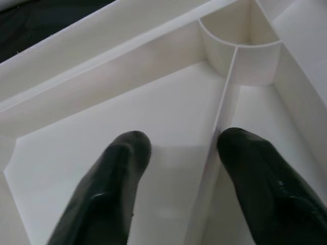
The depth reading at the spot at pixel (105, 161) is 6.8 cm.
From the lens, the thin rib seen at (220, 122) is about 11.0 cm away.
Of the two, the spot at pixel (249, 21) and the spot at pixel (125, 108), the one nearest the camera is the spot at pixel (249, 21).
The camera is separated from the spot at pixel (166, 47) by 13.1 cm.
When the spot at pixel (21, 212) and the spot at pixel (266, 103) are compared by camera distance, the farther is the spot at pixel (21, 212).
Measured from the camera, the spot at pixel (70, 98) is 15.6 cm away.
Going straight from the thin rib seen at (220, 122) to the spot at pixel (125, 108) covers 7.4 cm.
